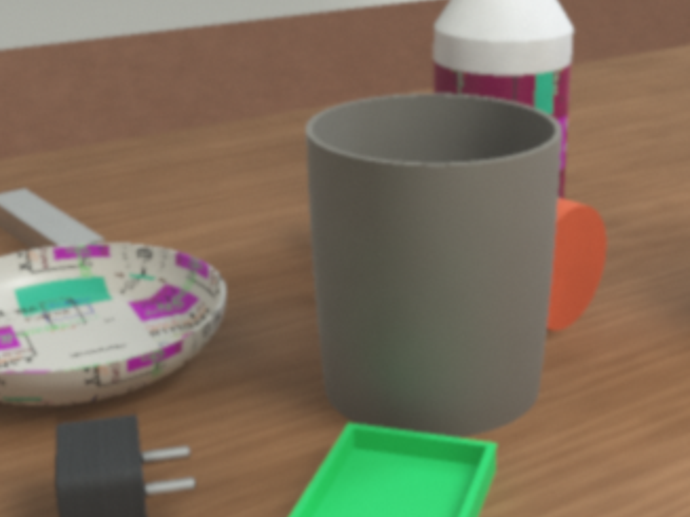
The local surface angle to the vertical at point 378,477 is 90°.
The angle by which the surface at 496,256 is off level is 89°.
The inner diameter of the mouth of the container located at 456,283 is 0.085 m.
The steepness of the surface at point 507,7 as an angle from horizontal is 57°.
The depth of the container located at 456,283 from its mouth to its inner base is 0.093 m.
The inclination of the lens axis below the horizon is 22°.
